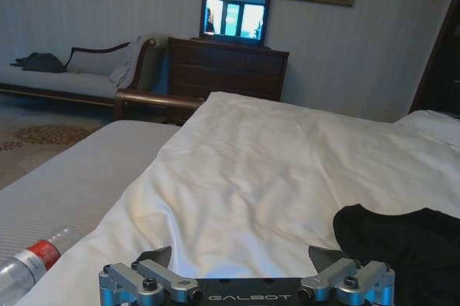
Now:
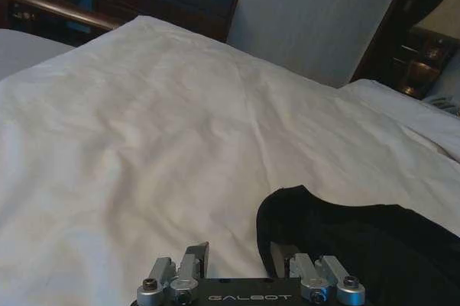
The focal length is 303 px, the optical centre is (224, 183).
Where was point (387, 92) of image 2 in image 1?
[442, 120]
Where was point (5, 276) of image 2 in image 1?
[215, 254]
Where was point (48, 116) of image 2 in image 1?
[195, 179]
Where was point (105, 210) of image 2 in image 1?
[247, 225]
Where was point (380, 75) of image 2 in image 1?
[441, 99]
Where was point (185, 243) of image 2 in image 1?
[292, 240]
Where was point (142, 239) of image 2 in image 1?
[269, 238]
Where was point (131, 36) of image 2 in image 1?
[214, 112]
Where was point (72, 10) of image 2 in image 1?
[164, 98]
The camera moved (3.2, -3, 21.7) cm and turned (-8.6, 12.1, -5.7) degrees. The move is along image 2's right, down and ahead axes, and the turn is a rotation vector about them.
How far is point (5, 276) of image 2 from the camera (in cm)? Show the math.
In image 1: (215, 254)
Lens distortion: small
With the camera's turn undone = (215, 254) rotated by (8.6, -12.1, 5.7) degrees = (146, 204)
Parallax in x = 146 - 5 = 141 px
Pixels from centre = 146 - 224 = -78 px
Depth = (focal length × move right - pixels from centre × move ahead) / parallax = (303 × 3.2 - (-78) × 21.7) / 141 = (969.6 - (-1692.6)) / 141 = 2662.2 / 141 = 18.9 cm
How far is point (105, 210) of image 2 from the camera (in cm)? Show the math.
In image 1: (247, 225)
Lens distortion: small
With the camera's turn undone = (247, 225) rotated by (8.6, -12.1, 5.7) degrees = (181, 178)
Parallax in x = 181 - 105 = 76 px
Pixels from centre = 181 - 224 = -43 px
Depth = (focal length × move right - pixels from centre × move ahead) / parallax = (303 × 3.2 - (-43) × 21.7) / 76 = (969.6 - (-933.1)) / 76 = 1902.7 / 76 = 25.0 cm
